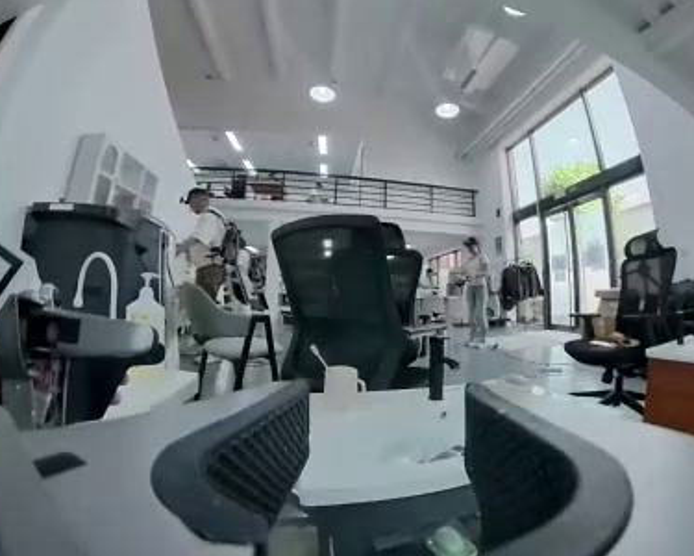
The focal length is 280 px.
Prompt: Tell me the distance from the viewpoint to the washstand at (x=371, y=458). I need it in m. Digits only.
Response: 0.46

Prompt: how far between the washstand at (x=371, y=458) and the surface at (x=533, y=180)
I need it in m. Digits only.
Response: 6.28

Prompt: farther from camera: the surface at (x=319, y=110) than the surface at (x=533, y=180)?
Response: Yes.

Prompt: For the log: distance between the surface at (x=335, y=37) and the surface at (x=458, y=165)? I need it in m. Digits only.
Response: 4.25

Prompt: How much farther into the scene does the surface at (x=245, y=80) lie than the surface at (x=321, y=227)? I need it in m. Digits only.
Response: 4.87

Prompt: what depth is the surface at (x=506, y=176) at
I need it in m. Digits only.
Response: 5.58

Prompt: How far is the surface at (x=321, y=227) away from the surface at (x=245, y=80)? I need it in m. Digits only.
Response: 7.09

